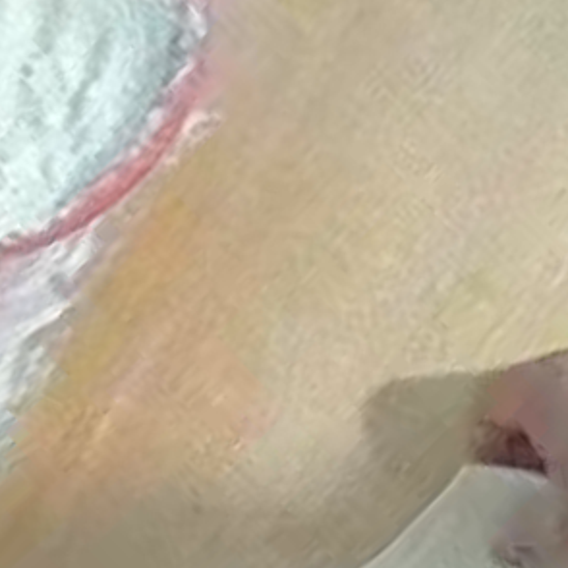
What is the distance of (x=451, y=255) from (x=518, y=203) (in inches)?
1.52

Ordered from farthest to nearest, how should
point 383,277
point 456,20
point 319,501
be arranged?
point 456,20
point 383,277
point 319,501

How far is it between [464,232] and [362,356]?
0.07m

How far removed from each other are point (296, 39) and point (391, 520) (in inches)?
9.30

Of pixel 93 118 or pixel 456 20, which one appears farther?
pixel 456 20

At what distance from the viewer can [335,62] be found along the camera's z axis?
61.3 centimetres

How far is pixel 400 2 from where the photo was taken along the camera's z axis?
0.63m

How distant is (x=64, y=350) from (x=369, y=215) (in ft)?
0.47

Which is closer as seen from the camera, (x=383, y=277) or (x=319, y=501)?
(x=319, y=501)

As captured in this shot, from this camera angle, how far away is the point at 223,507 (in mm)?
512

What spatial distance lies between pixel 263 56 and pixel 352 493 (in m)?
0.21

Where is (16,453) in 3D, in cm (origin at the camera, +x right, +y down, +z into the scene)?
(-10.7, 6.7, 52.6)

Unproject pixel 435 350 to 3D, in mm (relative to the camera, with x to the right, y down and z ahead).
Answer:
(61, 27, 540)

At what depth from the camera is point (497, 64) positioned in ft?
2.00

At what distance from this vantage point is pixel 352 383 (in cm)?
53.4

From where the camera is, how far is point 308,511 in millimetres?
506

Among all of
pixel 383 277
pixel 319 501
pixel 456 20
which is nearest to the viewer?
pixel 319 501

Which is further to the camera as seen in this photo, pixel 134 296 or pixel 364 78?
pixel 364 78

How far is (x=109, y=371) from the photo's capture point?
1.774 ft

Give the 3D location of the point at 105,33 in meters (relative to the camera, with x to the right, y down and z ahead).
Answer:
(-0.075, -0.104, 0.569)

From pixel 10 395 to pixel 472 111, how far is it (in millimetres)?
237

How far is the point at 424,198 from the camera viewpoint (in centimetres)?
58.0

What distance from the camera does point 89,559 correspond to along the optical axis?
50.5 centimetres
